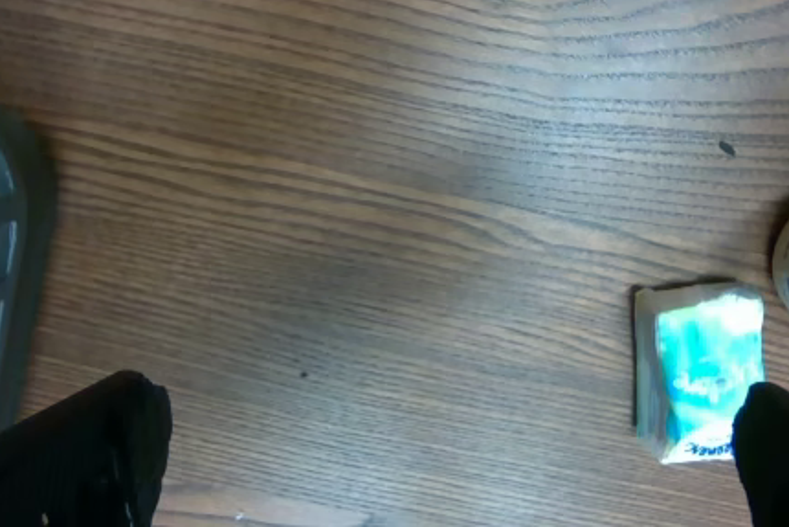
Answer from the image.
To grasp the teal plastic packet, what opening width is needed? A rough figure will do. about 0.05 m
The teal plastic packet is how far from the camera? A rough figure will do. about 0.25 m
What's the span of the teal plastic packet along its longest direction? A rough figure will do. about 0.07 m
